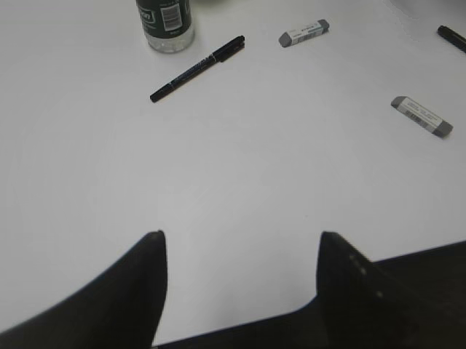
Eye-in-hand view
As a diptych made by cutting this image in two, which panel omits the eraser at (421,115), left or right?
left
Would turning the camera right swing it away from or toward the eraser?
toward
